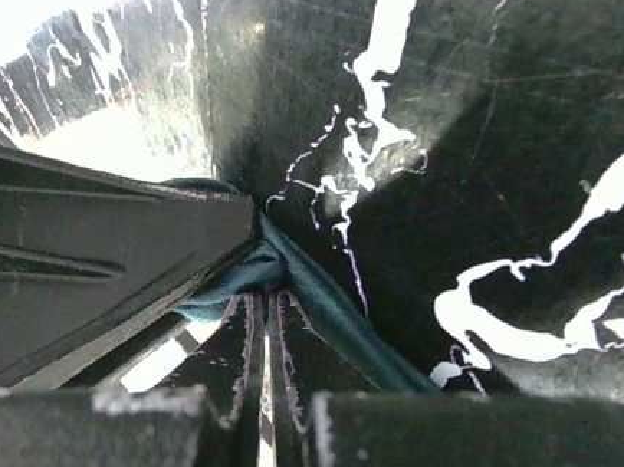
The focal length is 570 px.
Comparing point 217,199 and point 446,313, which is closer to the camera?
point 446,313

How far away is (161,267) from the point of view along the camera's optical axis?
120mm

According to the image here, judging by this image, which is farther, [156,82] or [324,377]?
[156,82]

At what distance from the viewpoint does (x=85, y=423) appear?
0.108 feet

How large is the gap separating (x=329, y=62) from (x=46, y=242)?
0.071 meters

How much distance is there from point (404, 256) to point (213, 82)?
0.184 feet

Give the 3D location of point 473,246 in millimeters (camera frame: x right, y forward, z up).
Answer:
(26, 92, -2)

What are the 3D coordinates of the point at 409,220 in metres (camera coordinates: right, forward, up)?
(0.017, 0.101, 0.002)

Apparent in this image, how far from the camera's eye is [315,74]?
0.095m

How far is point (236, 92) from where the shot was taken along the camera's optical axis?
11.7 cm

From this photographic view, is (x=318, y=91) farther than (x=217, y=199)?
No

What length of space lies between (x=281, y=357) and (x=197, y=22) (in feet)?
0.225

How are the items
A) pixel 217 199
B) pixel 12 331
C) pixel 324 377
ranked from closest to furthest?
pixel 324 377, pixel 12 331, pixel 217 199

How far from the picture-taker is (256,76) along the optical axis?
0.108 m

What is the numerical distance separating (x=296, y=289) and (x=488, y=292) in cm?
5.4

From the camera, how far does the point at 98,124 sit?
0.657ft

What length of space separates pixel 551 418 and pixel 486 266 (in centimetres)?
6.0

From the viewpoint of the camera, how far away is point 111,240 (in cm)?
11.9

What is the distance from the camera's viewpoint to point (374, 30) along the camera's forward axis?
0.080 metres

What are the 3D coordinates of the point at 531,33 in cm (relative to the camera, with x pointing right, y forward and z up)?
(2.5, 6.4, 2.3)

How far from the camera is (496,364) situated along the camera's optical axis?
107 millimetres

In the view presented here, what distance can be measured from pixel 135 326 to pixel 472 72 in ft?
0.287

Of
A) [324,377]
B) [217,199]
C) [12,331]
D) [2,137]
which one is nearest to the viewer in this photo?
[324,377]
